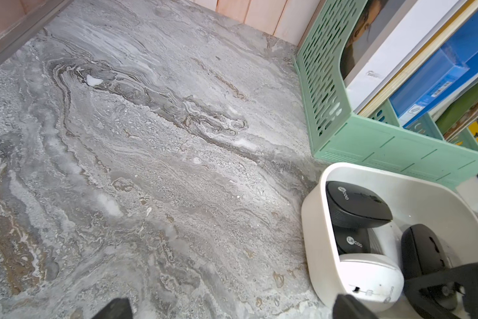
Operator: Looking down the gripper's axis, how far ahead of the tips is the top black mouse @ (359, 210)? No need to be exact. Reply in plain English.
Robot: The along-axis distance from the fingertips to the top black mouse @ (359, 210) works out to 15 centimetres.
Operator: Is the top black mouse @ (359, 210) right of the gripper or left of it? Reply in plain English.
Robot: Relative to my fingers, the top black mouse @ (359, 210) is on my right.
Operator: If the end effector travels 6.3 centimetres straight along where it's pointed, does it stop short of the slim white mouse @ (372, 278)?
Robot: Yes
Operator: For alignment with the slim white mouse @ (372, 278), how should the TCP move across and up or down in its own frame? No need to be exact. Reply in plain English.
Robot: The sideways and vertical offset from the gripper's axis to the slim white mouse @ (372, 278) is 14 centimetres to the right and 10 centimetres down.
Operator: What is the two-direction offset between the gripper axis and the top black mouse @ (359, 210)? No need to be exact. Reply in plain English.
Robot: The sideways and vertical offset from the gripper's axis to the top black mouse @ (359, 210) is 14 centimetres to the right and 6 centimetres down.
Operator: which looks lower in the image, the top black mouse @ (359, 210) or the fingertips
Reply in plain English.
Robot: In the image, the fingertips appear lower than the top black mouse @ (359, 210).
